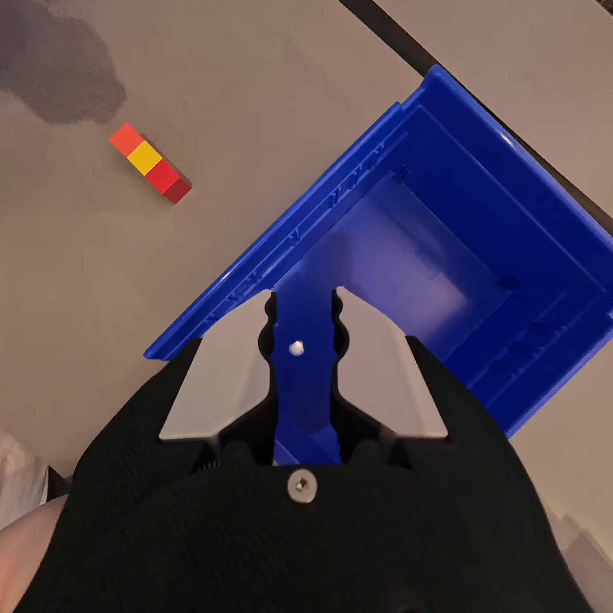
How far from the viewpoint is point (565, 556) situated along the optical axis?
0.904ft

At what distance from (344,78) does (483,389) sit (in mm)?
333

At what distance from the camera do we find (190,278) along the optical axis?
0.277 m

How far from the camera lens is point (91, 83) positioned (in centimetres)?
27.5

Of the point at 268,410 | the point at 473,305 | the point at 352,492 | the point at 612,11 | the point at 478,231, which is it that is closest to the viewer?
the point at 352,492

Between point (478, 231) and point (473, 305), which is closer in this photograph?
point (478, 231)

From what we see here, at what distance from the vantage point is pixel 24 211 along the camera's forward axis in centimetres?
27.7

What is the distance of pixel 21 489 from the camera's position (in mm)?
343

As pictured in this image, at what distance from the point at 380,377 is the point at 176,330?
0.489 feet

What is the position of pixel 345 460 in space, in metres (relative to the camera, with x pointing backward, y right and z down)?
(-0.265, 0.041, 0.159)

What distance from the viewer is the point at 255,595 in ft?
0.125

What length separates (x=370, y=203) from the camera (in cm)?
27.2

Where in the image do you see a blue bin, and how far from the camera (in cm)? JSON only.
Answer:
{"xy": [491, 166], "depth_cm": 19.1}

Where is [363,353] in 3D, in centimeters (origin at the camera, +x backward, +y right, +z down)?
(-8.8, 1.9, 1.6)

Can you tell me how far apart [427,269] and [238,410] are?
10.16 inches

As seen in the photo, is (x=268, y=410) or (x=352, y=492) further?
(x=268, y=410)

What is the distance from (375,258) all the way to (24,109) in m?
0.409

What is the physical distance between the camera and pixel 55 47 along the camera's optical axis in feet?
0.900
